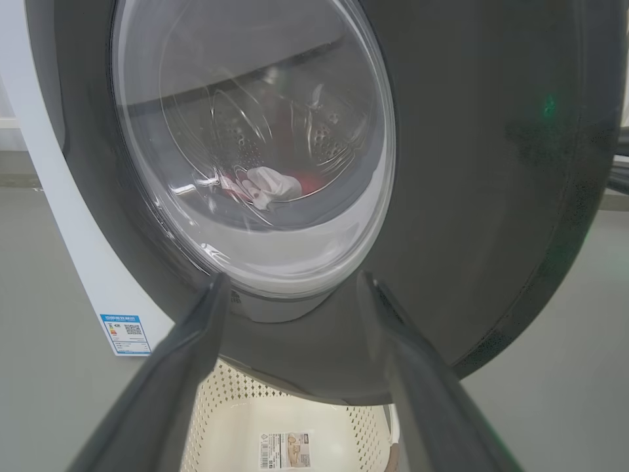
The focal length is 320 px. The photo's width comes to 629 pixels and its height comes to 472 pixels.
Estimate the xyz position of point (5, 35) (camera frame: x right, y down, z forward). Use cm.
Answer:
(-32.5, -21.4, 30.9)

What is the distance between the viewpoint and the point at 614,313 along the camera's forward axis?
0.856 m

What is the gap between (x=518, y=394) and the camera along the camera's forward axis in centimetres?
62.7

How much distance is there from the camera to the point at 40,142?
370 millimetres

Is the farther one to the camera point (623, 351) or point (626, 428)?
point (623, 351)

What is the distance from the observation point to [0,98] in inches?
46.84

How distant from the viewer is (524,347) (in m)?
0.729

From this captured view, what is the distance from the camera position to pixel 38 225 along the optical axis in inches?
39.98

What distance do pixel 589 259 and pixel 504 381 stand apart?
0.705 meters

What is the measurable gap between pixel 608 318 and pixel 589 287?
13.1cm

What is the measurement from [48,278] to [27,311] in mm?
124

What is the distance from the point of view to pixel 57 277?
2.644ft

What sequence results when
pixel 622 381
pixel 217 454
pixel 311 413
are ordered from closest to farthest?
pixel 217 454 → pixel 311 413 → pixel 622 381

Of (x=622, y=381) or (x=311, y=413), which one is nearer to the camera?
(x=311, y=413)

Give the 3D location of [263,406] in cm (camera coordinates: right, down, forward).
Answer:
(-9.2, 31.0, 55.7)

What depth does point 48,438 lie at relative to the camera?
1.548ft

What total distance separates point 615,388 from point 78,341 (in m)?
1.145

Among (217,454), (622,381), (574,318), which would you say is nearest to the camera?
(217,454)

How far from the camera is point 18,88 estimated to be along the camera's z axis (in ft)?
1.112

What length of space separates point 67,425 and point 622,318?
1.285 m

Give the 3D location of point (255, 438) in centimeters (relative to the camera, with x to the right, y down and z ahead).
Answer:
(-9.7, 34.2, 51.0)

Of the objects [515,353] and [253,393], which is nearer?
[253,393]

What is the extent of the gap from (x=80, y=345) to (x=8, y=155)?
51.06 inches
